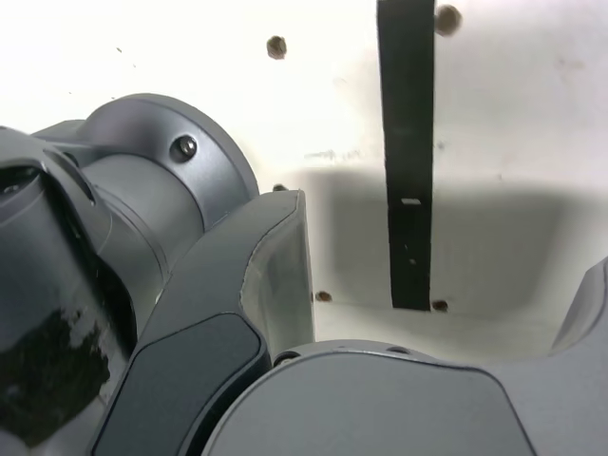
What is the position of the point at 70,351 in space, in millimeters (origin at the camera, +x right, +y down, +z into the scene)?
(-74, 39, 117)

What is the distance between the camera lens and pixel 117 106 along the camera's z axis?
0.172m

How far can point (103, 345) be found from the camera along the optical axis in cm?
13.1

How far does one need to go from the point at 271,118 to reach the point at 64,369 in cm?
12.3

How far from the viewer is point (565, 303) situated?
0.573ft

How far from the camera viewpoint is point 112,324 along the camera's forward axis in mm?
136

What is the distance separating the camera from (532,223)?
0.519 ft

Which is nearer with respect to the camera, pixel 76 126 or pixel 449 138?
pixel 449 138

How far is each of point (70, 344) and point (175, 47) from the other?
0.411 ft

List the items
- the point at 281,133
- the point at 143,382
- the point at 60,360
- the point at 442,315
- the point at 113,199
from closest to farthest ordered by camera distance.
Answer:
the point at 143,382, the point at 60,360, the point at 113,199, the point at 281,133, the point at 442,315

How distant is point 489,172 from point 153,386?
0.144 metres

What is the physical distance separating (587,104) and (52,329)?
0.628 feet

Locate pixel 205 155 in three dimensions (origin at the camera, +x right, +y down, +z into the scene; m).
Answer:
(-0.044, -0.034, 0.170)

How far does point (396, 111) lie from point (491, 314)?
118 millimetres

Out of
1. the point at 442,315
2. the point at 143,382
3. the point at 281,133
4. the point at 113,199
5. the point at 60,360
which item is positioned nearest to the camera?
the point at 143,382

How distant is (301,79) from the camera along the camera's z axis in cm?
15.3

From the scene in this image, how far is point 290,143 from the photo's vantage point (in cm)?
17.0

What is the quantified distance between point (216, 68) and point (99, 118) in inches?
2.47

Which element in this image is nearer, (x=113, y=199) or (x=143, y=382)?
(x=143, y=382)

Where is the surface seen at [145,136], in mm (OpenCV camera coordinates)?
(-70, -42, 167)

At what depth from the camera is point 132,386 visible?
0.211ft

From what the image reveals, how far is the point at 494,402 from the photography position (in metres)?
0.052
